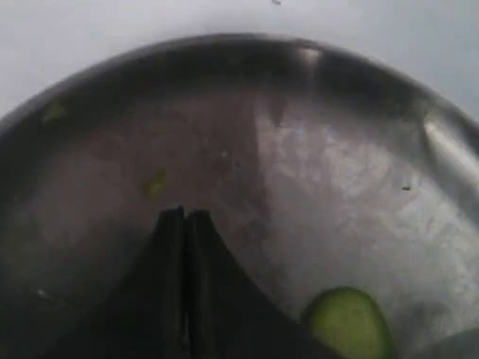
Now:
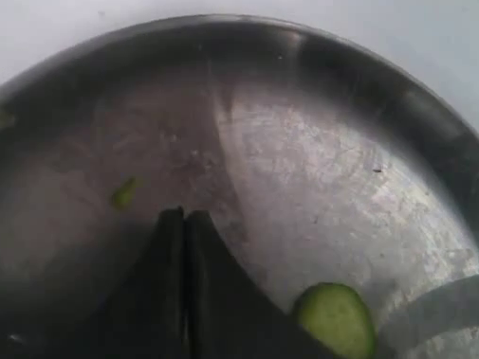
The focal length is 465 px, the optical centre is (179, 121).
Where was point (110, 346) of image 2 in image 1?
on the gripper
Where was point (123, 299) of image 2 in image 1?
on the gripper
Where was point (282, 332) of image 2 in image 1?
on the gripper
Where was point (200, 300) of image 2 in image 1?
on the gripper
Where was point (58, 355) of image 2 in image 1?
on the gripper
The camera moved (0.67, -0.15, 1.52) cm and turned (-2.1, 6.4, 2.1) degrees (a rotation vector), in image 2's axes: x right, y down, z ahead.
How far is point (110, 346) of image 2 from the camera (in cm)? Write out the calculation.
Same point in image 1: it moves with the camera, so can't triangulate
Depth by eye ≈ 6.3 cm
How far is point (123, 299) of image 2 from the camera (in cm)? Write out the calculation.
Same point in image 1: it moves with the camera, so can't triangulate
Depth by eye ≈ 7.7 cm
